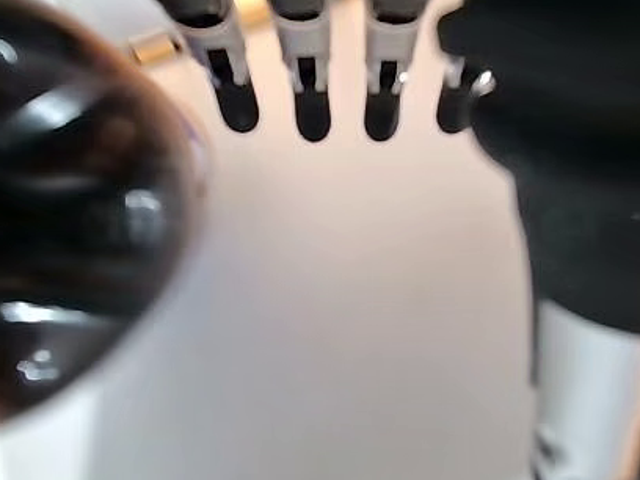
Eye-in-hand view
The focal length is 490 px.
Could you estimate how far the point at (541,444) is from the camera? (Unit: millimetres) 76 millimetres.
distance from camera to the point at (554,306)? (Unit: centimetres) 6.4 centimetres.
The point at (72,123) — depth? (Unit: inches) 5.5 inches.
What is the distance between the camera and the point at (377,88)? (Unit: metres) 0.158 metres.
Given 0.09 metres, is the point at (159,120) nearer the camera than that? No.
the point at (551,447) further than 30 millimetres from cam Yes.
